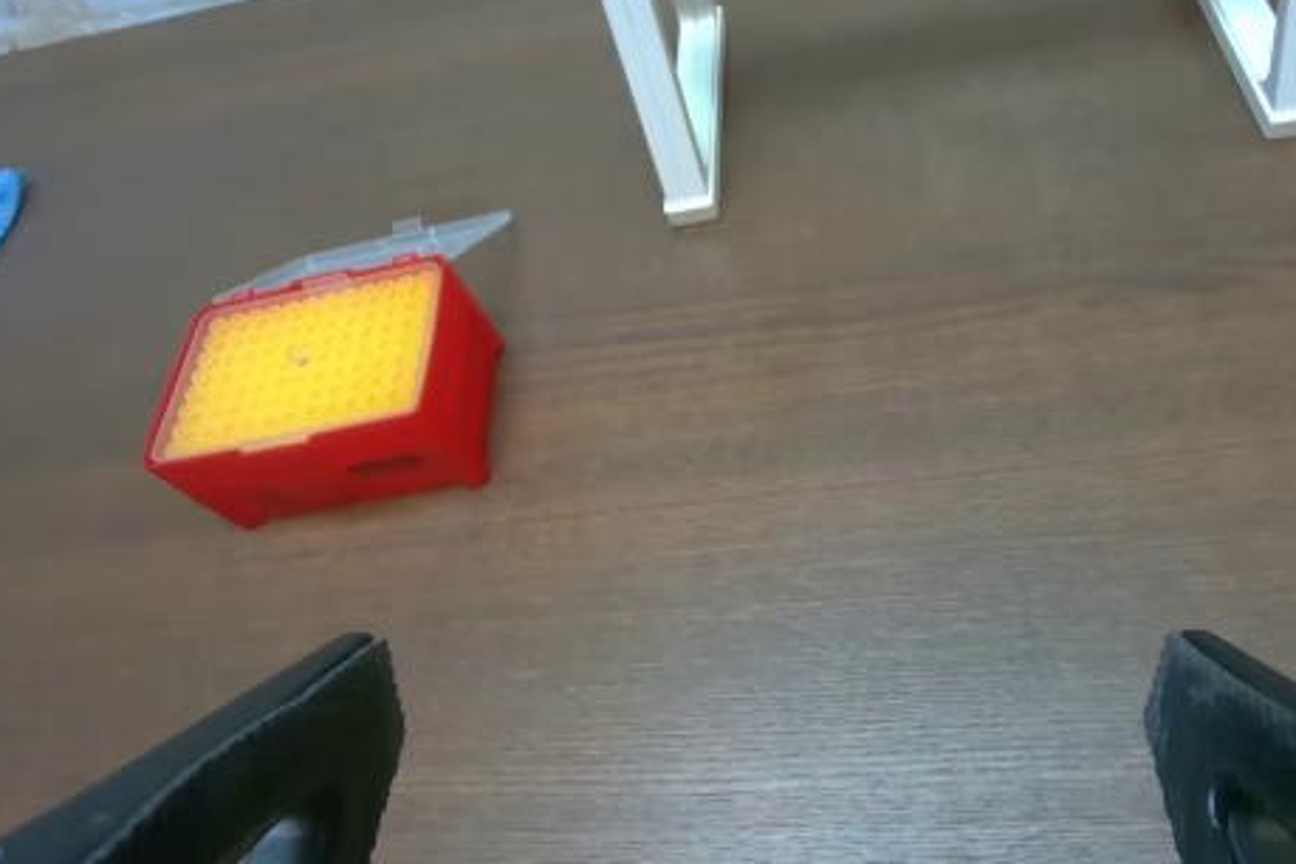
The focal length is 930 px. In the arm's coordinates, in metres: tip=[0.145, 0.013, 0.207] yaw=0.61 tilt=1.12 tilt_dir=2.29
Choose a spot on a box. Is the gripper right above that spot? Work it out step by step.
Box: at (326, 391)
Spot straight below the gripper: below the image
Error right in the image ≈ -0.225 m
Error up in the image ≈ 0.171 m
Image right, in the arm's axes = (cos(yaw), sin(yaw)) = (cos(0.61), sin(0.61)) = (0.820, 0.573)
Image up, in the arm's axes = (-sin(yaw), cos(yaw)) = (-0.573, 0.820)
Move = error right · image right + error up · image up = -0.225 · (0.820, 0.573) + 0.171 · (-0.573, 0.820) = (-0.282, 0.011) m
Target = tip + move = (0.145, 0.013) + (-0.282, 0.011) = (-0.137, 0.024) m
Distance to move = √((-0.282)² + 0.011²) = 0.282 m
Lined up (within 0.02 m)? 0.282 ≥ 0.02, so no
